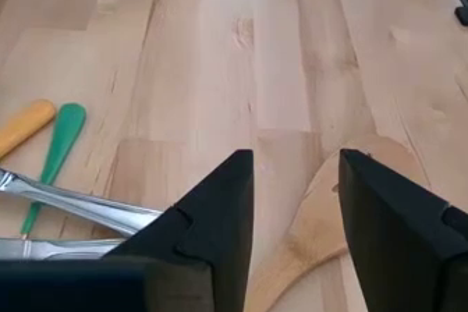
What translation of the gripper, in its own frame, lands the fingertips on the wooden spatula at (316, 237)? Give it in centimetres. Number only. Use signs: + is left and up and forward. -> (-2.5, -11.8, 13.0)
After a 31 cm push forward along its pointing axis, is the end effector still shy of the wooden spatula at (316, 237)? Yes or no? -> no
